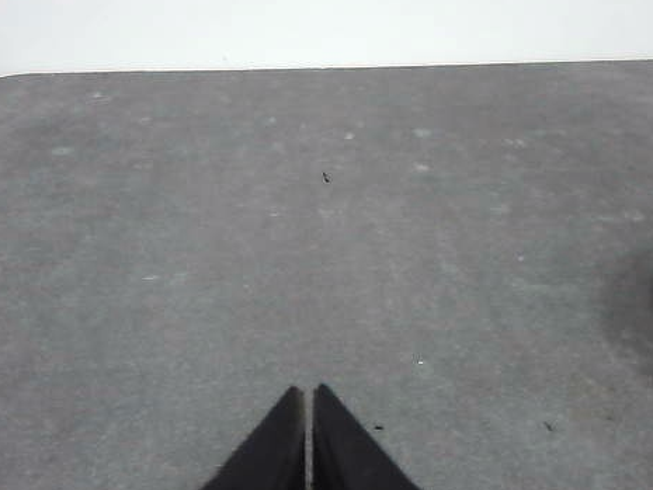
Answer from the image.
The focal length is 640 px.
**Question:** please estimate depth for the spot at pixel (101,103)
Answer in inches.
**Answer:** 24.1

**Question:** Who is nearer to the camera, the spot at pixel (99,17) or the spot at pixel (548,208)?
**Answer:** spot at pixel (548,208)

**Question:** Does the spot at pixel (445,376) fall at a range of less than 20 in from the camera? Reply YES or NO.
**Answer:** YES

**Question:** Does the spot at pixel (278,194) sit beyond the 40 in mark from the camera? Reply YES or NO.
**Answer:** NO

